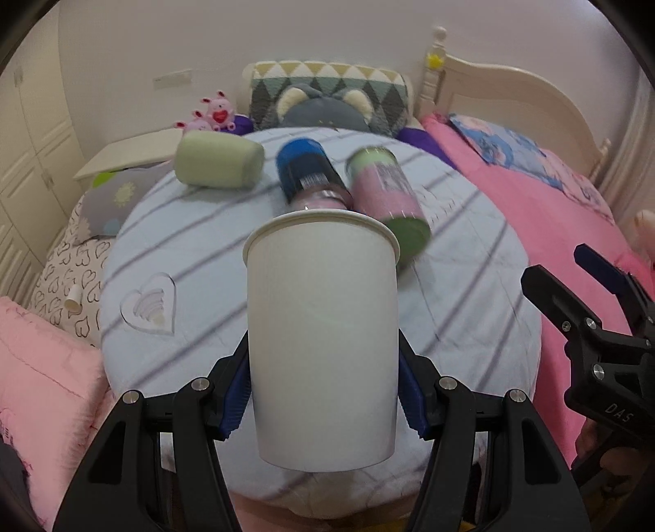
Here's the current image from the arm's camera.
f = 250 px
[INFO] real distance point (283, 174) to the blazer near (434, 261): Not visible.
[INFO] closest between the white paper cup near (324, 340) and point (451, 178): The white paper cup near (324, 340).
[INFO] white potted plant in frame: NO.
